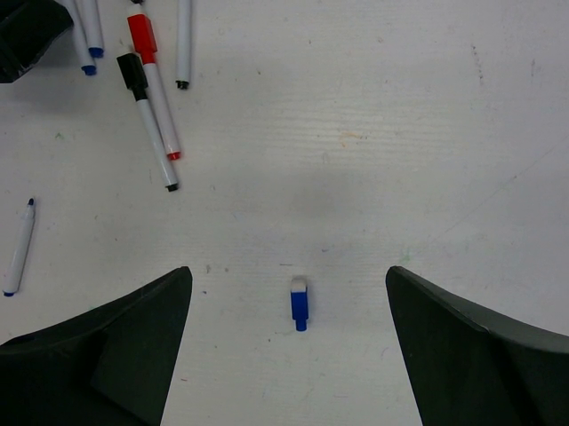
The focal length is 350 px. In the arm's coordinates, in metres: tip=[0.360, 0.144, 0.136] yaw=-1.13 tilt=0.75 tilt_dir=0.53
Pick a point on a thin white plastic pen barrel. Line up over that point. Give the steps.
Thin white plastic pen barrel: at (184, 27)
Going straight down, the gripper lands at: (304, 220)
Offset right in the image ≈ -0.086 m
Offset up in the image ≈ 0.141 m
Image right, in the arm's axes = (cos(yaw), sin(yaw)) = (cos(-1.13), sin(-1.13)) = (0.427, -0.904)
Image up, in the arm's axes = (-sin(yaw), cos(yaw)) = (0.904, 0.427)
Move = offset right × image right + offset up × image up = -0.086 × (0.427, -0.904) + 0.141 × (0.904, 0.427) = (0.091, 0.138) m
Goal = tip + move = (0.360, 0.144) + (0.091, 0.138) = (0.451, 0.282) m
Length of the move = √(0.091² + 0.138²) = 0.165 m
Lined up before moving (within 0.02 m)? 0.165 ≥ 0.02, so no
